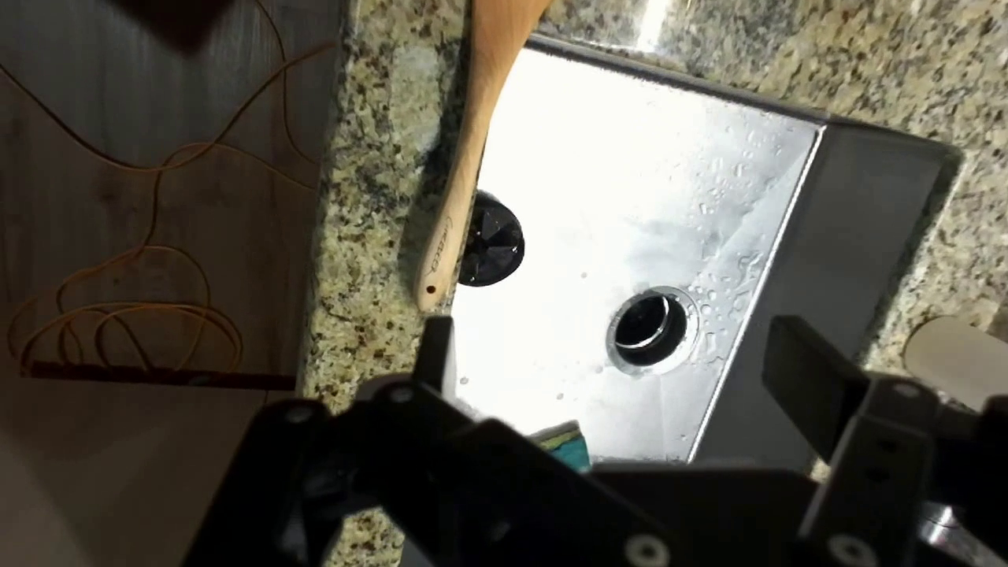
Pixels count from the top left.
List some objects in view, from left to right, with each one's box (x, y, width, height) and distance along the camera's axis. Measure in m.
wooden spoon: [414, 0, 137, 313]; 0.328 m
stainless steel sink: [444, 39, 513, 428]; 0.598 m
black sink stopper: [458, 191, 66, 96]; 0.531 m

